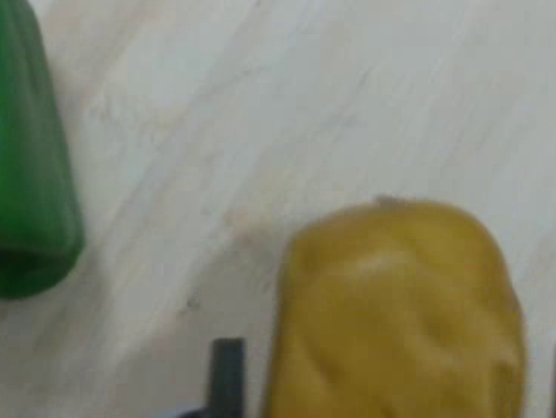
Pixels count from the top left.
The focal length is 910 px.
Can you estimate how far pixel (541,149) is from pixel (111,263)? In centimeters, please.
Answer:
11.5
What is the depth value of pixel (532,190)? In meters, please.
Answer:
0.236
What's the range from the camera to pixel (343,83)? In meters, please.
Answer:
0.244
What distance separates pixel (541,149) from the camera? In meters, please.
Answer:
0.238
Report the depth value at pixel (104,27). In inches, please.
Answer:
9.9
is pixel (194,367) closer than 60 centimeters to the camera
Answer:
yes
